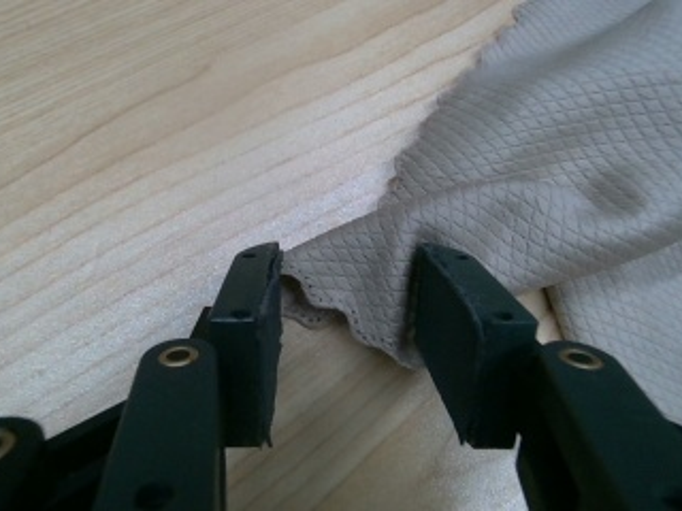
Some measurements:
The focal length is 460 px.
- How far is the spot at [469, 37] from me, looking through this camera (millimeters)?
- 157 mm
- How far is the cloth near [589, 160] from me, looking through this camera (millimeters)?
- 114 mm
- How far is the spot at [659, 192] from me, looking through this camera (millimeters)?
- 108 mm
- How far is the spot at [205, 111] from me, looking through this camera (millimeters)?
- 135 mm
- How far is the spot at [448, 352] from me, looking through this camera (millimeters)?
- 81 mm
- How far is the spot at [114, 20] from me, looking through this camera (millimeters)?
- 146 mm
